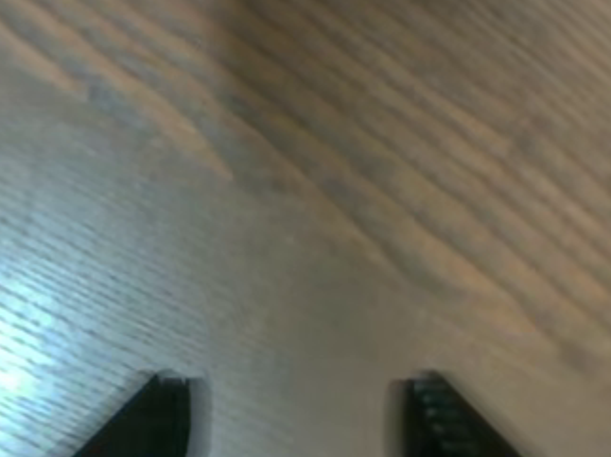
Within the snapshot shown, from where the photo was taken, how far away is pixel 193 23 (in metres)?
0.215

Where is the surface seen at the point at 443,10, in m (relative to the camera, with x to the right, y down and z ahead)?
(0.053, -0.085, 0.234)

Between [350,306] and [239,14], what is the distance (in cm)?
12.0

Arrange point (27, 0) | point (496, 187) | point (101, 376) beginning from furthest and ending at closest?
point (496, 187)
point (101, 376)
point (27, 0)

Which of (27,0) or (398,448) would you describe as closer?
(27,0)

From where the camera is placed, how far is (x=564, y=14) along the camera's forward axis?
245 millimetres

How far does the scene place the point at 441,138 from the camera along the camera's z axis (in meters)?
0.243

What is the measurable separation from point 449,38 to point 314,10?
55 millimetres

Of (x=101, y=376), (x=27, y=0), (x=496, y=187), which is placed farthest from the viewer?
(x=496, y=187)

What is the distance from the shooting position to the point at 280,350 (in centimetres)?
24.4

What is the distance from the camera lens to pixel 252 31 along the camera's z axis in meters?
0.220

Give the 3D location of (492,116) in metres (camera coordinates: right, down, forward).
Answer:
(0.075, -0.045, 0.246)

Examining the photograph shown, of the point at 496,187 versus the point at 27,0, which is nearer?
the point at 27,0

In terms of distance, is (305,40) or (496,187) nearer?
(305,40)

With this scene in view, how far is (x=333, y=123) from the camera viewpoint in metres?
0.232

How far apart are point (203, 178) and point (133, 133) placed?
0.098 feet

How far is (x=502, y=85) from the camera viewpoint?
24.4 cm

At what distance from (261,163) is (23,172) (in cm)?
8.4

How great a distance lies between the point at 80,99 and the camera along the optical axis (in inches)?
8.33

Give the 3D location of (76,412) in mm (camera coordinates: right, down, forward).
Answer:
(-85, 68, 231)

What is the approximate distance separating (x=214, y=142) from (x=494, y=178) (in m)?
0.114

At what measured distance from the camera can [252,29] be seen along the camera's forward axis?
22.0 centimetres

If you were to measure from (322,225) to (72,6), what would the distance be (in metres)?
0.119
